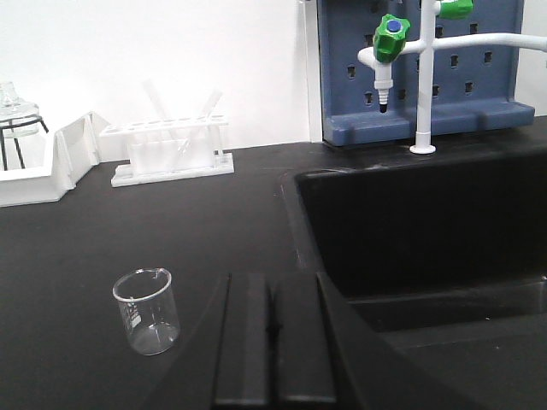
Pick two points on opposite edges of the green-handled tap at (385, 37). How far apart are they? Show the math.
Physical size ≈ 3.9 cm
Endpoints: (374, 34), (404, 44)
Apparent size = √((404 - 374)² + (44 - 34)²) = 32 px
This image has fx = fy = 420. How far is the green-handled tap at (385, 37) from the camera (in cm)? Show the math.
Distance from the camera = focal length × physical size / apparent size = 420 × 3.9 / 32 = 51.2 cm
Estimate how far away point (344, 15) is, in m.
0.805
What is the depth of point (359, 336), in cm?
8.9
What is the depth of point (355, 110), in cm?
87.7
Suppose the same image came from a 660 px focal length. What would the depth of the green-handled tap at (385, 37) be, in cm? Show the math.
Distance from the camera = focal length × physical size / apparent size = 660 × 3.9 / 32 = 80.4 cm
